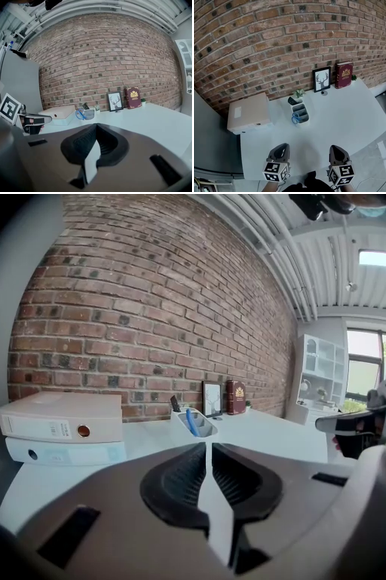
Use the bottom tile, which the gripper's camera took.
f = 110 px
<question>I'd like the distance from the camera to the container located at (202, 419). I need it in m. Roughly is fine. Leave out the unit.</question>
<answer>0.37</answer>
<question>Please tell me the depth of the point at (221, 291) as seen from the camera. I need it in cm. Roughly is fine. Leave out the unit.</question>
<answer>59</answer>
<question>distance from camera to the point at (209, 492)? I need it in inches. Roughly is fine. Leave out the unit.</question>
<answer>7</answer>
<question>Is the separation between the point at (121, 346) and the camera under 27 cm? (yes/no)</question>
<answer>no</answer>
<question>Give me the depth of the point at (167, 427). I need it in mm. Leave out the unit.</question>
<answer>463</answer>
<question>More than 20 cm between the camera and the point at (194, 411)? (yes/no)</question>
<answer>yes</answer>
